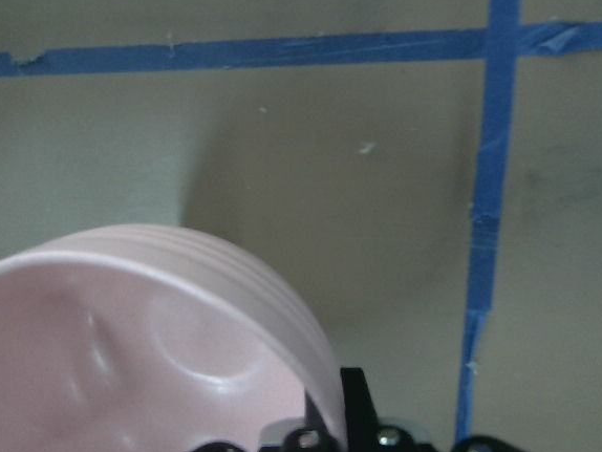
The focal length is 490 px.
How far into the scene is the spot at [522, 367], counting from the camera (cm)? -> About 19.9 centimetres.
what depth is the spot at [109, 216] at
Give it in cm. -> It's 21.1 centimetres away.
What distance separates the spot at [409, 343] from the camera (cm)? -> Roughly 20.4 centimetres.
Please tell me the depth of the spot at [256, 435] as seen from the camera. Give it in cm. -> It's 18.4 centimetres away.
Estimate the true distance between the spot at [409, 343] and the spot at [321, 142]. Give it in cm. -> Roughly 9.2 centimetres in a straight line.
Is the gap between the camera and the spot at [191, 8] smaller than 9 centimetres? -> No.
